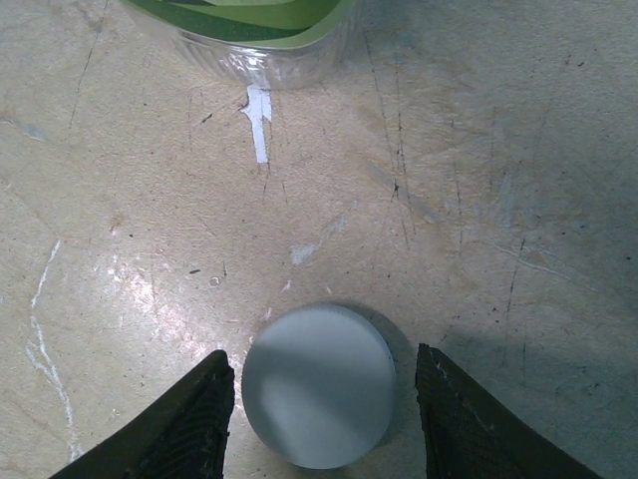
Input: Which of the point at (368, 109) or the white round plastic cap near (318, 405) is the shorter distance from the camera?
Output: The white round plastic cap near (318, 405)
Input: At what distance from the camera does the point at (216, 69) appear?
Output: 11.7 cm
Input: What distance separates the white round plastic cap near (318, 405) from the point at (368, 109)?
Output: 8.0 cm
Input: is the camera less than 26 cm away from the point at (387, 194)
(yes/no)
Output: Yes
